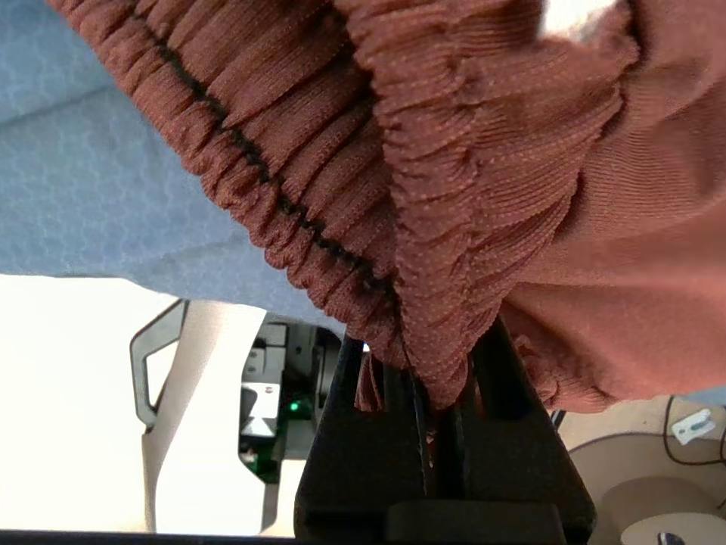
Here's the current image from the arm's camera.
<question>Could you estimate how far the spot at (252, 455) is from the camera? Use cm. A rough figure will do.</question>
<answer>That's 68 centimetres.</answer>
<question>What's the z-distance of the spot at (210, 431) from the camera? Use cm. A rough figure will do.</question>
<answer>Close to 63 centimetres.</answer>
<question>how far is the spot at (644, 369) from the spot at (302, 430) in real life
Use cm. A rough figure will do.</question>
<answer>Best guess: 69 centimetres.</answer>
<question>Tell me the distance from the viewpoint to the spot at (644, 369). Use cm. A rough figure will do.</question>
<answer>It's 15 centimetres away.</answer>
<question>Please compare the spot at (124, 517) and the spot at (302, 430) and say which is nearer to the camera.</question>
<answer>the spot at (302, 430)</answer>
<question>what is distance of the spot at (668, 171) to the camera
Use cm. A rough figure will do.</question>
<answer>Approximately 11 centimetres.</answer>
